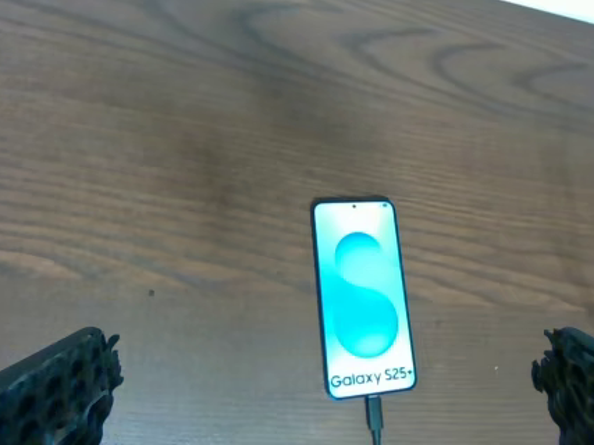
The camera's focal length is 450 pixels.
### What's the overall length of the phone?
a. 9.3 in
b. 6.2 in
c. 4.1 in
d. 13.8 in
b

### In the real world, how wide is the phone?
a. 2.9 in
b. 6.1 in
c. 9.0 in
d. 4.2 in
a

